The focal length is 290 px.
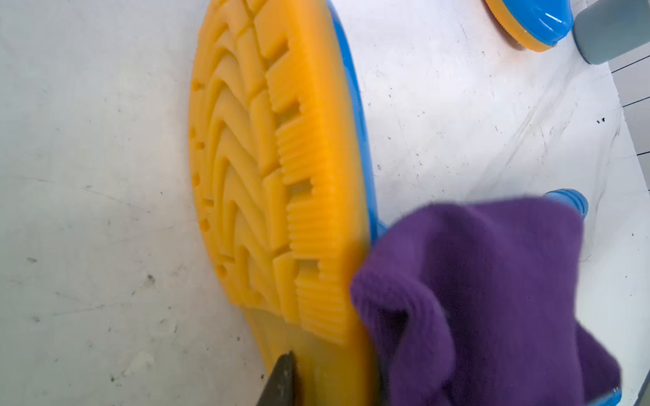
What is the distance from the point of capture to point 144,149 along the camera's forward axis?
115 millimetres

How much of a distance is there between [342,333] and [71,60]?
5.15 inches

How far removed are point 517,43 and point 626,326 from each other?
306 mm

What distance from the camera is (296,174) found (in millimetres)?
64

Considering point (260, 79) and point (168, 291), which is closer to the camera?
point (260, 79)

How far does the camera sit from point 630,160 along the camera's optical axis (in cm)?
43.0

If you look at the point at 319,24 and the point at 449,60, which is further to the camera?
the point at 449,60

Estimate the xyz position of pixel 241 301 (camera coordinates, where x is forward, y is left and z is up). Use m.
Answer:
(0.109, 0.031, -0.034)

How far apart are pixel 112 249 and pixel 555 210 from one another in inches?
5.52

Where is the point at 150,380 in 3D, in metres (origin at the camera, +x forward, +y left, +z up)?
(0.104, 0.062, -0.059)

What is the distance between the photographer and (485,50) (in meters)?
0.27

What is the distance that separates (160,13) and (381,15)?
0.14 m

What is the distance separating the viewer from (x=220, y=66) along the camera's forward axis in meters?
0.09

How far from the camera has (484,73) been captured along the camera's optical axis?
0.26 m

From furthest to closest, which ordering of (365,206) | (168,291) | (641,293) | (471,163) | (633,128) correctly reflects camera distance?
(633,128) → (641,293) → (471,163) → (168,291) → (365,206)

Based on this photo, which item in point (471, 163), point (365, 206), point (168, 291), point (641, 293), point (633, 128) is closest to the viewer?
point (365, 206)

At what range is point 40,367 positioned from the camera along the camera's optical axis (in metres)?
0.09

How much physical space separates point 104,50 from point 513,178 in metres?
0.29

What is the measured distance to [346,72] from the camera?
6.6cm

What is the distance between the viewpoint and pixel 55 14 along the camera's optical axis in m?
0.11

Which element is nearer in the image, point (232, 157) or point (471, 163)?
point (232, 157)

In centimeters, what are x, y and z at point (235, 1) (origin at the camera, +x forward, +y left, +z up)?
(8.0, 2.5, 5.2)

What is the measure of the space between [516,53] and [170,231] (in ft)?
1.15
